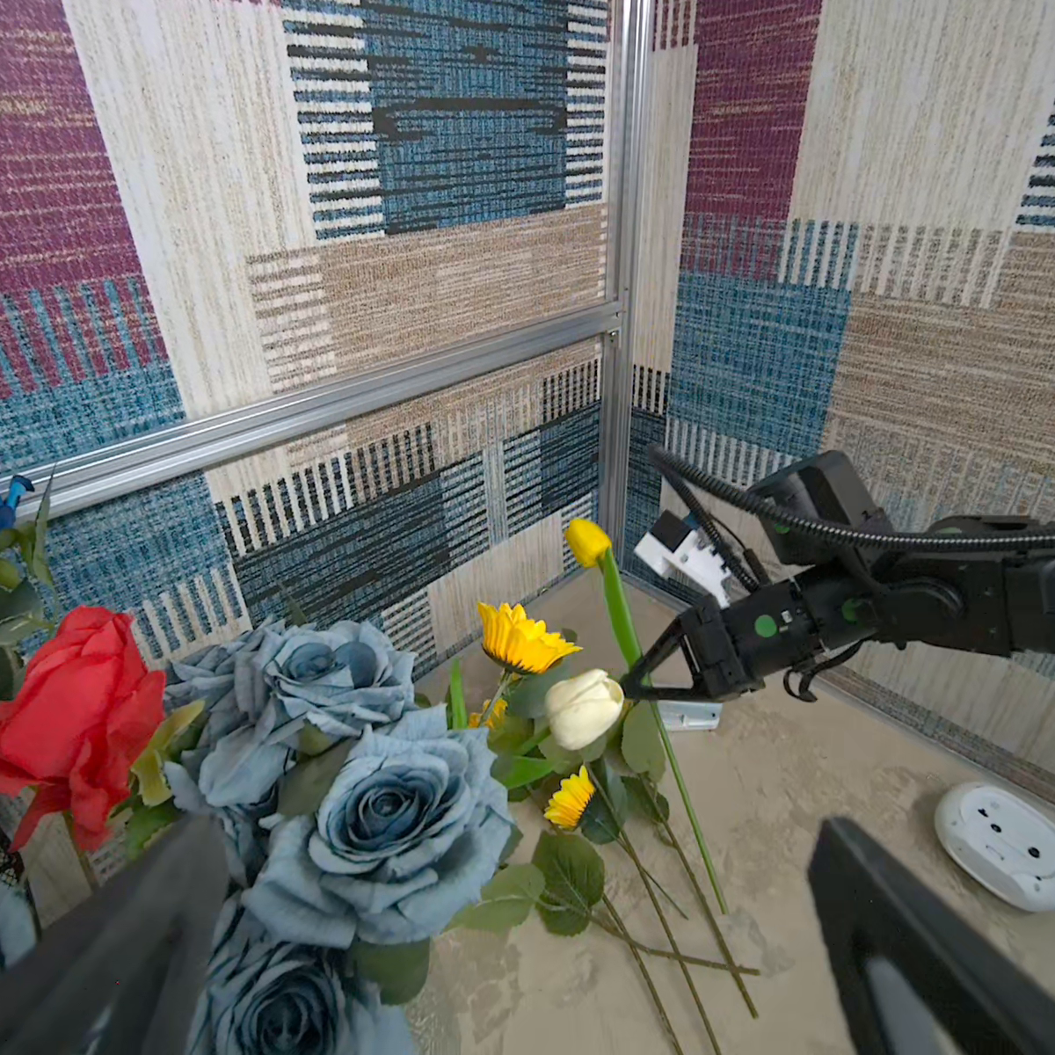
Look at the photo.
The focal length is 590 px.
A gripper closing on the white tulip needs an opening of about 4.4 centimeters.
